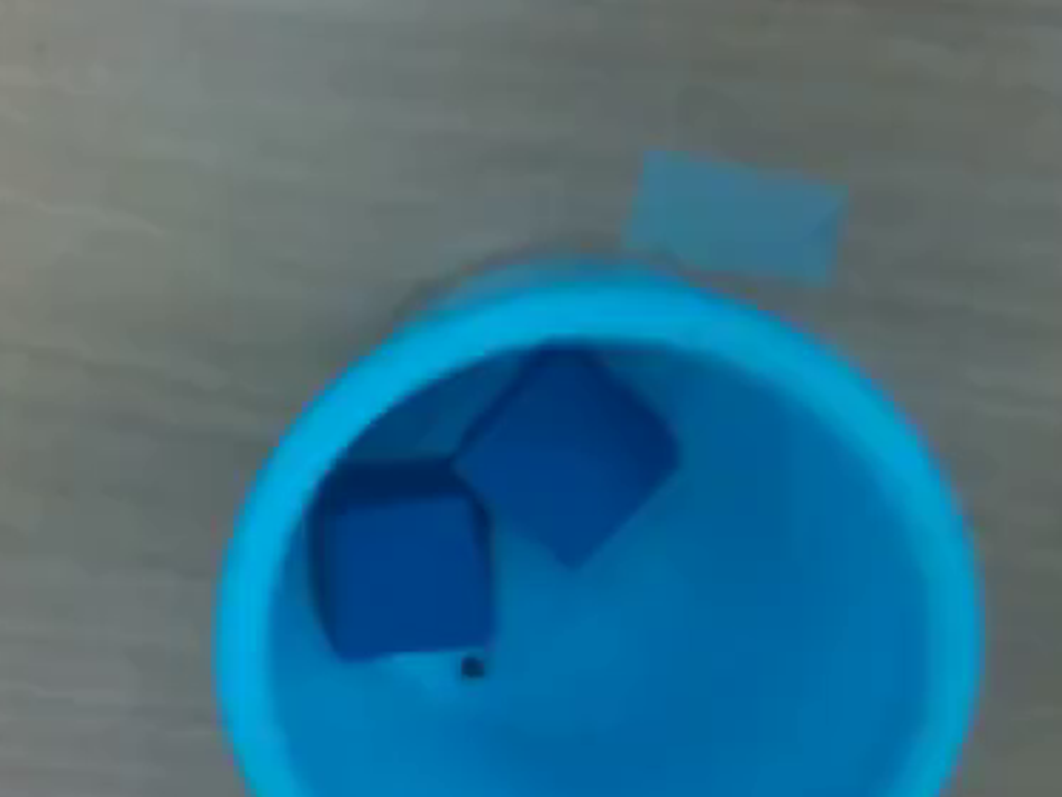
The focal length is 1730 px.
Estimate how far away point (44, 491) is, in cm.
31.0
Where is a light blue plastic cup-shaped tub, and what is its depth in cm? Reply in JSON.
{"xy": [710, 724], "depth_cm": 28.8}
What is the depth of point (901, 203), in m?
0.28
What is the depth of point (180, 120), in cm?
28.9
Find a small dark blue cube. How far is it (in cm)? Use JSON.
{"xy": [400, 553], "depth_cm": 27.5}
